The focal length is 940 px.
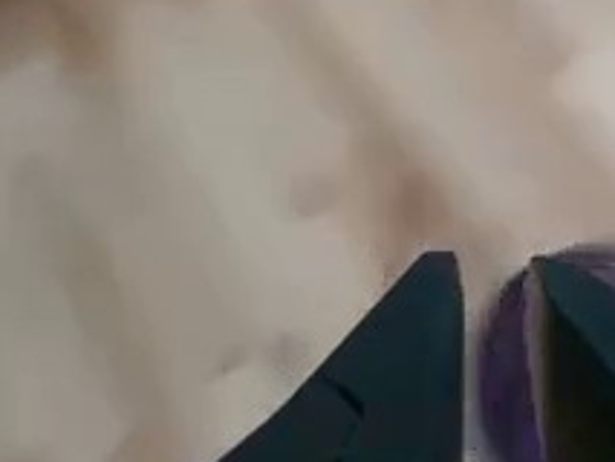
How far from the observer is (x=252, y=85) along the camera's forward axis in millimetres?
509

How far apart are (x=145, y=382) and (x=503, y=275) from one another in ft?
0.588

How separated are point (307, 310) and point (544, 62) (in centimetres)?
17.9

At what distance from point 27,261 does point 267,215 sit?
0.123m

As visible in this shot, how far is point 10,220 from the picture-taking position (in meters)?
0.507

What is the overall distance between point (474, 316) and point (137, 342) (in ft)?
0.539

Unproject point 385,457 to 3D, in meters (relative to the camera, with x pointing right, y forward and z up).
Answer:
(0.005, 0.064, -0.015)

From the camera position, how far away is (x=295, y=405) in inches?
2.83

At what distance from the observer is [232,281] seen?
47.9cm

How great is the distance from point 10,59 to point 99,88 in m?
0.056

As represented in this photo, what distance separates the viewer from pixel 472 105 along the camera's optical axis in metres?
0.486

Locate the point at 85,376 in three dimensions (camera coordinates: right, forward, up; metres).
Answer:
(-0.104, 0.477, -0.068)

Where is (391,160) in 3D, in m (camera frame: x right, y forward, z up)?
(0.044, 0.484, 0.037)

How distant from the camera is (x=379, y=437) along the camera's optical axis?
0.217ft

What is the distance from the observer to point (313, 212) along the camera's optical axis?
0.483 metres

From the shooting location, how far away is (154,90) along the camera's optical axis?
1.696ft

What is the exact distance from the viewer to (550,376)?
0.318 feet

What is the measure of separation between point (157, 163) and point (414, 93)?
13.9 centimetres
